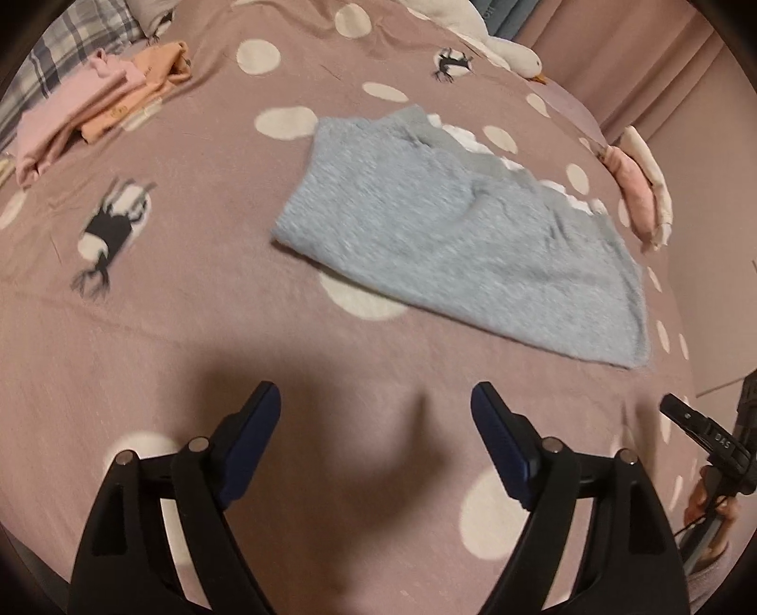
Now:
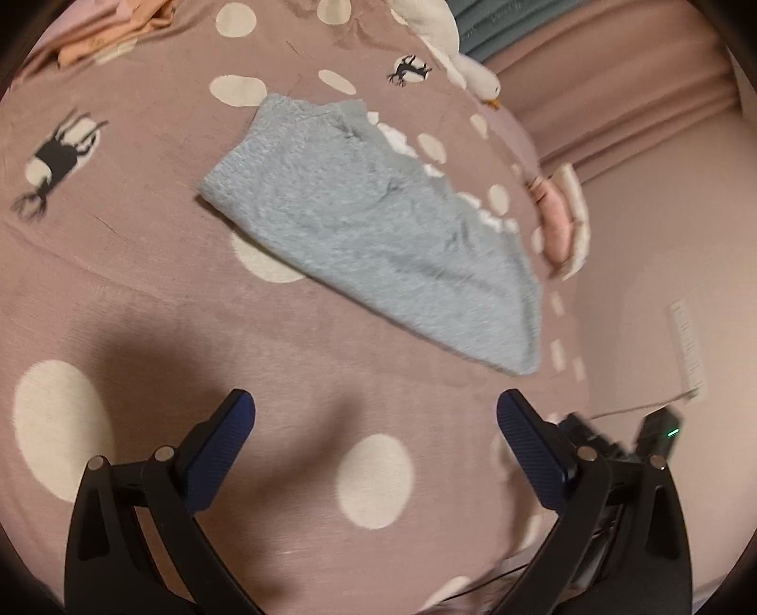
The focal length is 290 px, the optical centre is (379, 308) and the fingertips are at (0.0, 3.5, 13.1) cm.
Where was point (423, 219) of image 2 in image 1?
[517, 220]
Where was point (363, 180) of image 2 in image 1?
[446, 190]
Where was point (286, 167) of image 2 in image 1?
[362, 192]
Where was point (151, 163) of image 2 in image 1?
[212, 216]
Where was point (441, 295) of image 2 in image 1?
[550, 299]
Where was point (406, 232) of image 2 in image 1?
[503, 237]
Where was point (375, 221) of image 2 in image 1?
[470, 232]
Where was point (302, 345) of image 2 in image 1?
[416, 383]
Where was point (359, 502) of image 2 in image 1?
[481, 534]
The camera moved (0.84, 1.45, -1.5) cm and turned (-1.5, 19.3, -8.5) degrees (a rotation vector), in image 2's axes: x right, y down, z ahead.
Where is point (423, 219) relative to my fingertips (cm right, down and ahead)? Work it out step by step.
Match in image 1: (517, 220)
Lens distortion: too large to triangulate
Depth ~ 26.6 cm
Right of the camera ~ 4.2 cm
Down from the camera ~ -8.6 cm
From the fingertips = (right, down, depth) - fingertips = (4.2, -8.6, 26.6) - (0.0, 3.5, 13.1) = (4.2, -12.1, 13.5) cm
If I closed now, would that point be between the fingertips? no
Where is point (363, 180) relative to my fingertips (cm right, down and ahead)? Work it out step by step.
Match in image 1: (446, 190)
Lens distortion: small
Corrected for the turn = (446, 190) rotated by (1.5, -19.3, 8.5) degrees = (364, 189)
Disparity in y = 189 - 180 = 9 px, too small to triangulate
Depth ~ 25.8 cm
Right of the camera ~ -1.5 cm
Down from the camera ~ -12.2 cm
From the fingertips = (right, down, depth) - fingertips = (-1.5, -12.2, 25.8) - (0.0, 3.5, 13.1) = (-1.5, -15.7, 12.7) cm
If I closed now, would that point be between the fingertips? no
